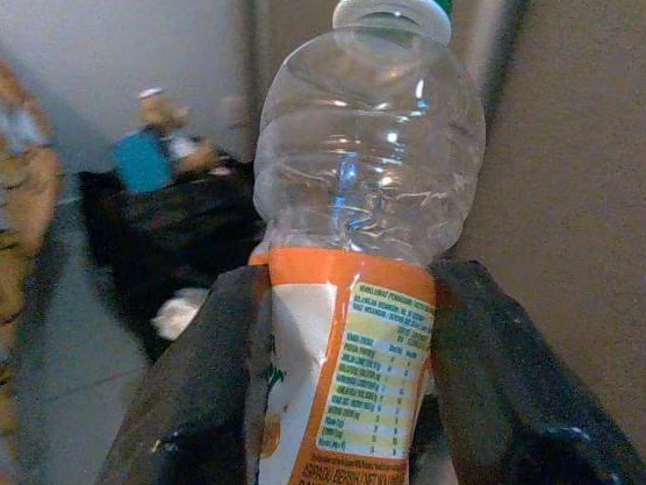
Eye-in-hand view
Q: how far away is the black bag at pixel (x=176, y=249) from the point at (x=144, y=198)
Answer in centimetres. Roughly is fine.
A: 11 cm
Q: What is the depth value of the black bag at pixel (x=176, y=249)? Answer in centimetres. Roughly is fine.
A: 86 cm
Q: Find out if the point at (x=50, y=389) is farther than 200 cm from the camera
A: no
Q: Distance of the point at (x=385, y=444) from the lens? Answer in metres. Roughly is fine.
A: 0.09 m
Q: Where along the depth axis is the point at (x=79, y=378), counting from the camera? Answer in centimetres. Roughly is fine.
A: 90 cm
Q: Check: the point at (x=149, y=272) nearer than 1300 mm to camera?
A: yes
